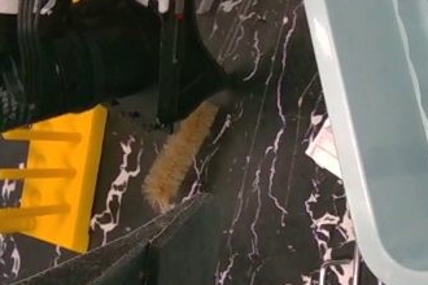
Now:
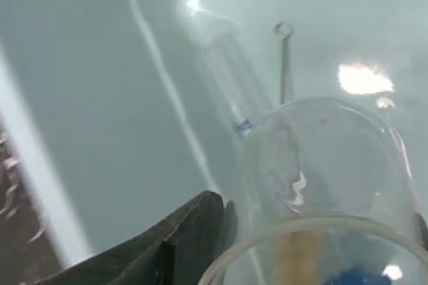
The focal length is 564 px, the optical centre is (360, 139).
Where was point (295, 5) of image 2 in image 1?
out of view
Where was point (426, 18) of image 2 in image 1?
out of view
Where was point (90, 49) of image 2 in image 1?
out of view
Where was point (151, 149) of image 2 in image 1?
out of view
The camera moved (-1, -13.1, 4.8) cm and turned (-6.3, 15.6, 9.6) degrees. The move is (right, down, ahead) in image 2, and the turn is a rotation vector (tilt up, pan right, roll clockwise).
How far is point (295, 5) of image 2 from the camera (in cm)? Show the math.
In image 1: out of view, so can't triangulate
Depth: about 31.5 cm
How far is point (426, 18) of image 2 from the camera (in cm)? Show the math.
In image 1: out of view, so can't triangulate
Depth: about 30.8 cm
